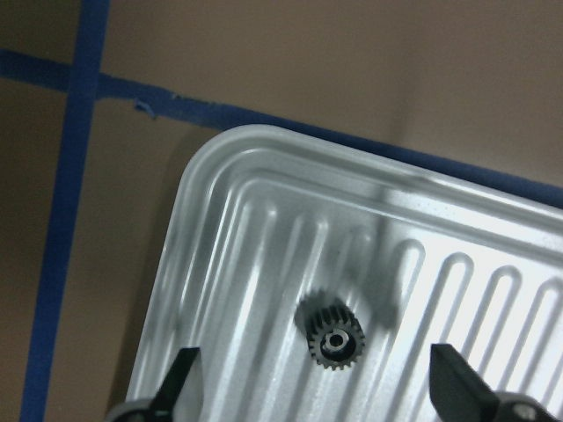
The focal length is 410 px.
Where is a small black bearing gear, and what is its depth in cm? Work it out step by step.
Location: (335, 334)
Edge pixels: (322, 309), (346, 365)
Size in the image = √((346 − 322)² + (365 − 309)²) = 61 px
Actual size ≈ 2.2 cm
Depth = focal length × actual size ÷ size in the image = 410 × 2.2 ÷ 61 = 14.8 cm
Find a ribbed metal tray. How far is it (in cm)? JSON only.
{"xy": [286, 215], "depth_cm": 15.3}
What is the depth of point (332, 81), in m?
0.148
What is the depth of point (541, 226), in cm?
15.4
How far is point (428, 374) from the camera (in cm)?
13.7
